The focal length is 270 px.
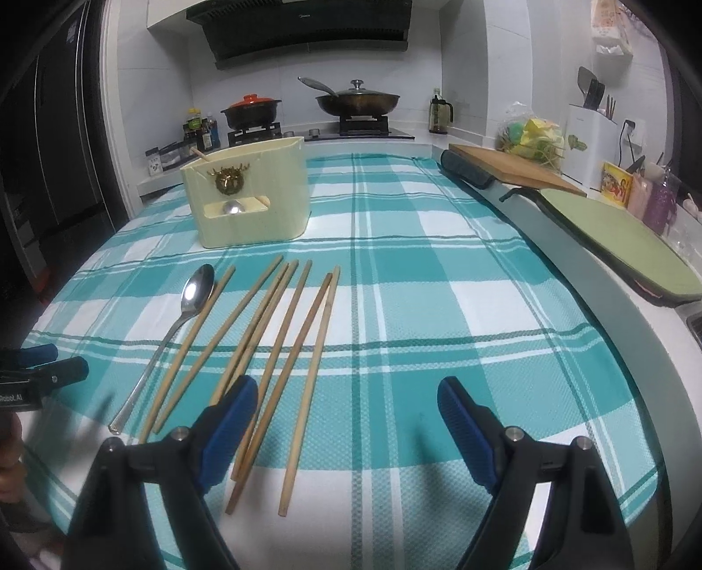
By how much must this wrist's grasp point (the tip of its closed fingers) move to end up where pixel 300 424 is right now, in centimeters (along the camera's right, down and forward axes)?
(-3.0, 4.1, 2.9)

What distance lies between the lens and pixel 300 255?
12.35 inches

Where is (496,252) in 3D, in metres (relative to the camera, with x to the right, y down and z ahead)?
(0.192, -0.065, 0.304)

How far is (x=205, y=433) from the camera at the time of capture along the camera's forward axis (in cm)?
7.2

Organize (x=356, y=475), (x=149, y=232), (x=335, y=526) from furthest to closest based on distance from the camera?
1. (x=149, y=232)
2. (x=356, y=475)
3. (x=335, y=526)

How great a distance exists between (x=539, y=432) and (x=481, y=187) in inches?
16.96

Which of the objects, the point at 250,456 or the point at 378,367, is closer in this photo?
the point at 250,456

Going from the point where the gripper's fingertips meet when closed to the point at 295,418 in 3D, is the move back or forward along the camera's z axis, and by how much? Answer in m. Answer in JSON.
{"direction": "forward", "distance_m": 0.033}

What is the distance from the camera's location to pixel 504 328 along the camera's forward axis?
0.687 feet

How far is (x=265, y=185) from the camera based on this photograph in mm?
291

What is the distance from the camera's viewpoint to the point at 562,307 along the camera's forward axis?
0.222 m

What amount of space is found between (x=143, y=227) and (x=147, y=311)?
371 mm

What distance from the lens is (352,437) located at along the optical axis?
0.497 ft

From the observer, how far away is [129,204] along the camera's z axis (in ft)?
2.229

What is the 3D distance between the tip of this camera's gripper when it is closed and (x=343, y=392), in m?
0.054

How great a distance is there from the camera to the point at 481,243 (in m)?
0.321

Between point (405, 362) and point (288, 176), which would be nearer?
point (405, 362)

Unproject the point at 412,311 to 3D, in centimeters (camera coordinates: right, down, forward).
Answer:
(5.7, 0.8, 23.3)

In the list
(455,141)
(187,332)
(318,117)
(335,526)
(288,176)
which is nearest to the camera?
(335,526)

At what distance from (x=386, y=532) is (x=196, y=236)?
45.1 cm

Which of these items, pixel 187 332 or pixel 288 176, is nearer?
pixel 187 332

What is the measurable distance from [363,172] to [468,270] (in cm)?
43.0

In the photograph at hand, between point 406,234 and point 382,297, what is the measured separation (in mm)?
132

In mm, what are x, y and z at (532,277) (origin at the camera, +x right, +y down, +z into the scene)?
(219, -31, 263)

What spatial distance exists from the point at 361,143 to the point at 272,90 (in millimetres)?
750

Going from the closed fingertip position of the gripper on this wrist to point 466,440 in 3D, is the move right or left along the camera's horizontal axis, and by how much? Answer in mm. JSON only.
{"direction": "right", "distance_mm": 41}

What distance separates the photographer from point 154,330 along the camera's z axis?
225 millimetres
